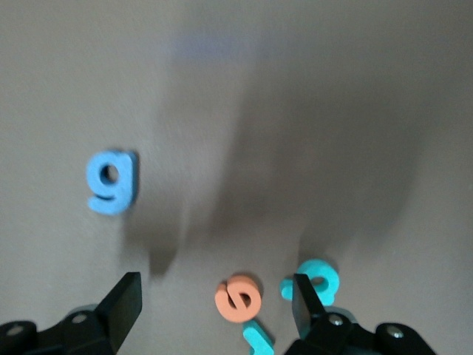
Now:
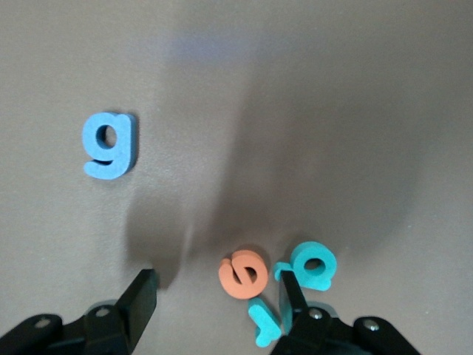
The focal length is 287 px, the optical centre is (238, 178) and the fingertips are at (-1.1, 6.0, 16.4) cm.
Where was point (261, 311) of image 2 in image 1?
[256, 333]
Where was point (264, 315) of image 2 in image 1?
[258, 337]
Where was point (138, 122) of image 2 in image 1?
[139, 159]
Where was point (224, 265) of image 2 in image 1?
[220, 290]
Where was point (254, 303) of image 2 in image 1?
[248, 326]
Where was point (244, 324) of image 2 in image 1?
[239, 345]
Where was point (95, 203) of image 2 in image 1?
[99, 234]
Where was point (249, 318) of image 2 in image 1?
[243, 340]
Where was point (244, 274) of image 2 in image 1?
[239, 300]
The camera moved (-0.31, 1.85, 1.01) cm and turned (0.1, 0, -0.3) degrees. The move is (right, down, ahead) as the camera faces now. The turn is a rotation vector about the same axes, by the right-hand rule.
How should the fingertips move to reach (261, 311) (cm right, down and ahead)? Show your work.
Same point in image 1: (256, 333)
Lens distortion: small
Corrected for the turn = (256, 333) rotated by (-0.1, 0, 0.3) degrees = (255, 334)
Shift in y = 334 - 311 = 23 px
Pixels from centre = 334 - 178 = 156 px
Depth = (focal length × move down - pixels from centre × move ahead) / shift = (287 × 1.85 - 156 × 1.01) / 23 = (530.95 - 157.56) / 23 = 373.39 / 23 = 16.2 cm
Right of the camera = (x - centre x) × depth / focal length = (261 - 238) × 16.2 / 287 = 1.3 cm
Down from the camera = (y - centre y) × depth / focal length = (311 - 178) × 16.2 / 287 = 7.5 cm
From the fingertips = (right, down, depth) - fingertips = (1.3, 7.5, 16.2) - (-1.1, 6.0, 16.4) = (2.4, 1.5, -0.2) cm
Between the fingers? maybe
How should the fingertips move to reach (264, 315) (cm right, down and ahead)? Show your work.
Same point in image 1: (258, 337)
Lens distortion: small
Corrected for the turn = (258, 337) rotated by (-0.1, 0, 0.3) degrees = (257, 338)
Shift in y = 338 - 315 = 23 px
Pixels from centre = 338 - 178 = 160 px
Depth = (focal length × move down - pixels from centre × move ahead) / shift = (287 × 1.85 - 160 × 1.01) / 23 = (530.95 - 161.6) / 23 = 369.35 / 23 = 16.1 cm
Right of the camera = (x - centre x) × depth / focal length = (264 - 238) × 16.1 / 287 = 1.5 cm
Down from the camera = (y - centre y) × depth / focal length = (315 - 178) × 16.1 / 287 = 7.7 cm
From the fingertips = (right, down, depth) - fingertips = (1.5, 7.7, 16.1) - (-1.1, 6.0, 16.4) = (2.6, 1.7, -0.3) cm
Between the fingers? maybe
